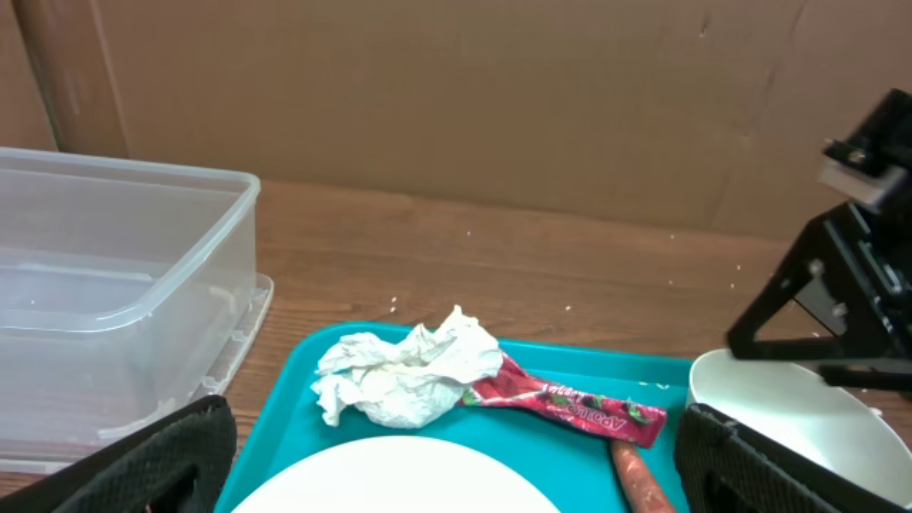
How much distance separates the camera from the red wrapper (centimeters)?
approximately 28.4 centimeters

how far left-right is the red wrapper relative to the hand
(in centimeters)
right by 9.8 centimeters

